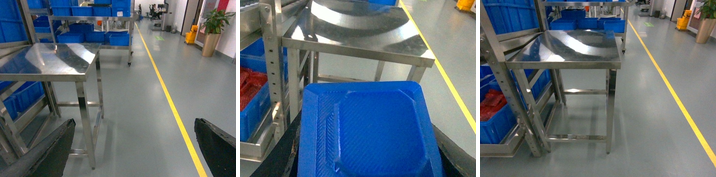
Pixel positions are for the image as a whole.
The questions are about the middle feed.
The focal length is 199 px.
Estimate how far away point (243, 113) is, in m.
0.729
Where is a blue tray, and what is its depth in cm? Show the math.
Pixel: (372, 133)
Edges: (300, 131), (433, 131)
Apparent size = 433 - 300 = 133 px
Actual size: about 4.5 cm
Depth = focal length * actual size / apparent size = 199 * 4.5 / 133 = 6.7 cm
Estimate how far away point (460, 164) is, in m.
0.062
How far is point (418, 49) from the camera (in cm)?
73.5
